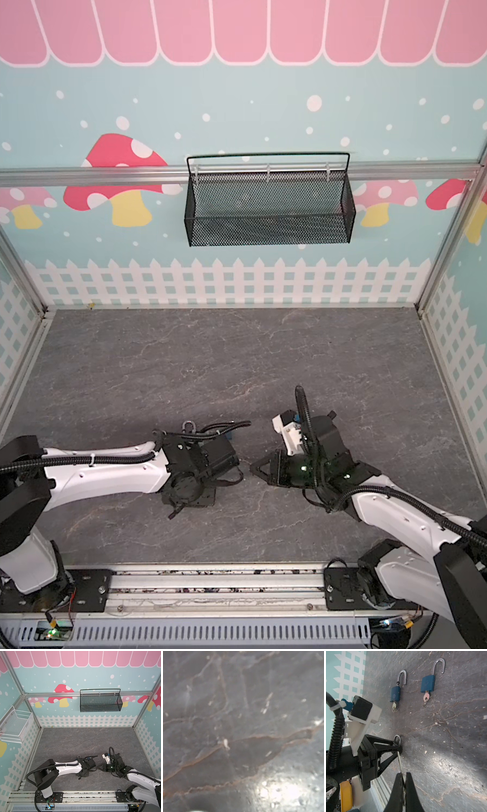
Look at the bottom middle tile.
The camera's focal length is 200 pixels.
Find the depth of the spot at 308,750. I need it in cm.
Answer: ~9.0 cm
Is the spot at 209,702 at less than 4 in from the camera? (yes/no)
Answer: yes
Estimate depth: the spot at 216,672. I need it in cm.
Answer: ~7.7 cm
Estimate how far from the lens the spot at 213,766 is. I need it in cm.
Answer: ~8.2 cm
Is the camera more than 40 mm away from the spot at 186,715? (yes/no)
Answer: yes
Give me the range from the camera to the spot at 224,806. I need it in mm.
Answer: ~86 mm
